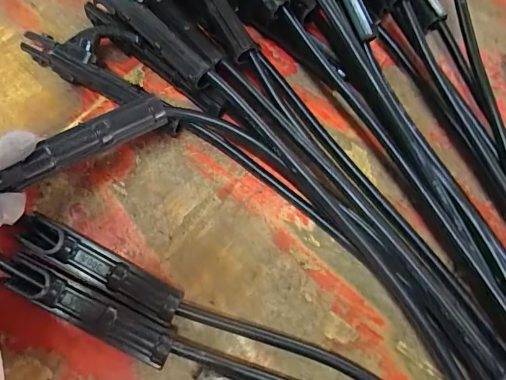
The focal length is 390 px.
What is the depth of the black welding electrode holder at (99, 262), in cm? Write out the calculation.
Edge pixels: (18, 223), (177, 310)
Physical size ≈ 16.0 cm
Apparent size = √((177 - 18)² + (310 - 223)²) = 181 px
Depth = focal length × physical size / apparent size = 390 × 16.0 / 181 = 34.5 cm
